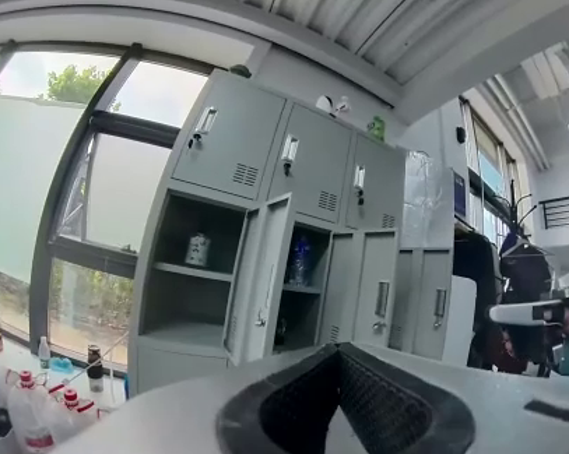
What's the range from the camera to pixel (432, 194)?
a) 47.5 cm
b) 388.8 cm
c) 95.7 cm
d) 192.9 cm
c
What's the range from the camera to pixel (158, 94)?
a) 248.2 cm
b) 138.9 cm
b
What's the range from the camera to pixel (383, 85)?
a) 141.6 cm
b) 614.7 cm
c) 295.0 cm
a
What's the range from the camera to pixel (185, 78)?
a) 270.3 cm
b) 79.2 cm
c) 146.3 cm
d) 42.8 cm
c
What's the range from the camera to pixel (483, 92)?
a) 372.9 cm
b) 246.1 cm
b
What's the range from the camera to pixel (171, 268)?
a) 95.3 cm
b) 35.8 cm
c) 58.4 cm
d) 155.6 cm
c
